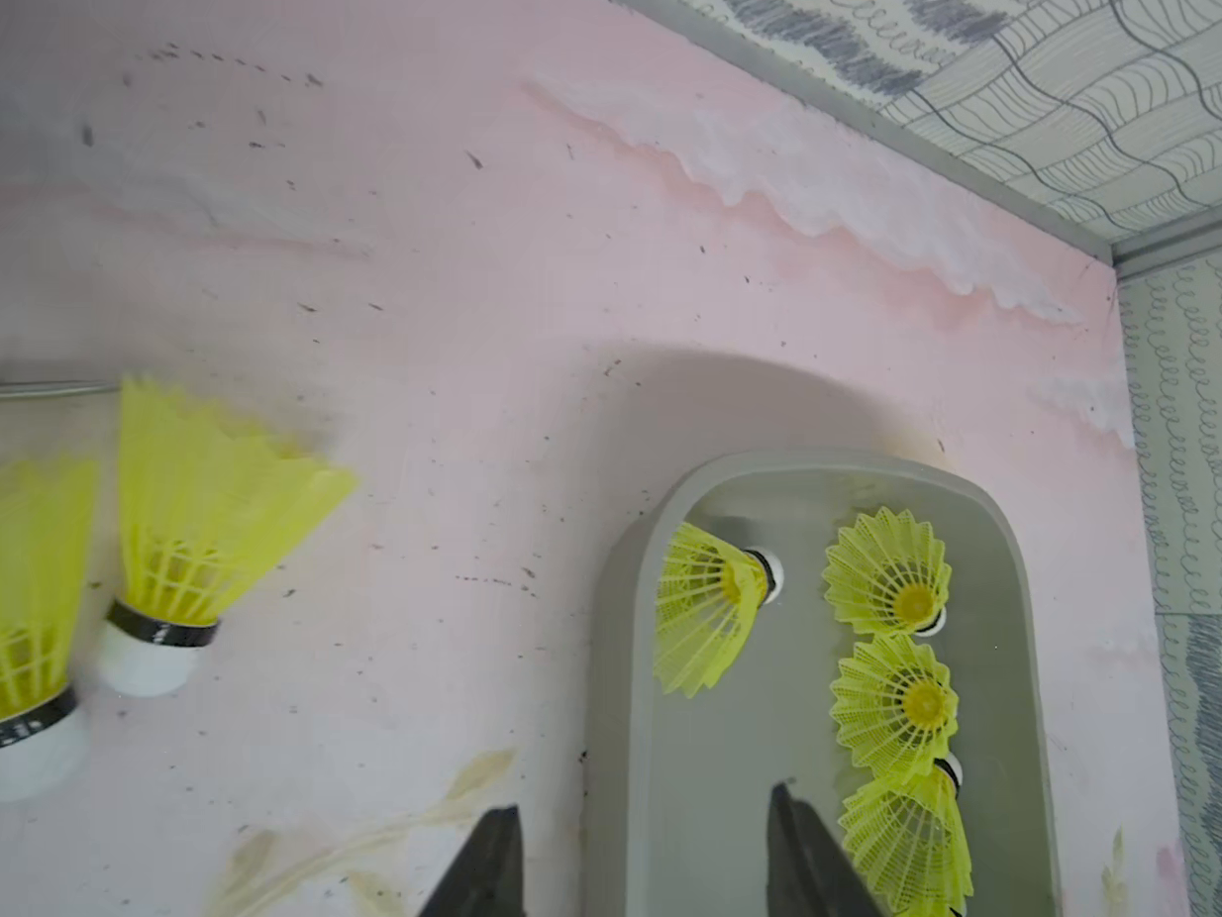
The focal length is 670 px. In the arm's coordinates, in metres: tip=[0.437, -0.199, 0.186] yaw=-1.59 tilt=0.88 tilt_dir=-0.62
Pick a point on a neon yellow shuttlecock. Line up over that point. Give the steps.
Neon yellow shuttlecock: pixel (889, 572)
Going straight down, the gripper lands at: (372, 720)
Error right in the image ~ 0.243 m
Error up in the image ~ 0.054 m
Image right, in the arm's axes = (cos(yaw), sin(yaw)) = (cos(-1.59), sin(-1.59)) = (-0.019, -1.000)
Image up, in the arm's axes = (-sin(yaw), cos(yaw)) = (1.000, -0.019)
Move = error right * image right + error up * image up = 0.243 * (-0.019, -1.000) + 0.054 * (1.000, -0.019) = (0.049, -0.244) m
Target = tip + move = (0.437, -0.199) + (0.049, -0.244) = (0.486, -0.443) m
Distance to move = sqrt(0.049**2 + (-0.244)**2) = 0.249 m
Lined up before the move (within 0.02 m)? 0.249 >= 0.02, so no
